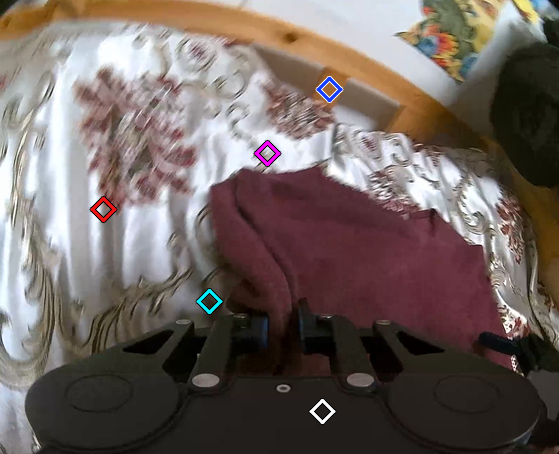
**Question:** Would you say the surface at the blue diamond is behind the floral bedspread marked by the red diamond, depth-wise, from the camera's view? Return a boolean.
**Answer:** True

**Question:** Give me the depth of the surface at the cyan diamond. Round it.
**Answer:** The camera is 8 inches from the surface at the cyan diamond.

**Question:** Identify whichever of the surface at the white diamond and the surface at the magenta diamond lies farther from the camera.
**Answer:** The surface at the magenta diamond, I'd say.

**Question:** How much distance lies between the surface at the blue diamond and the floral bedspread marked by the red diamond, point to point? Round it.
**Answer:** Around 17 inches.

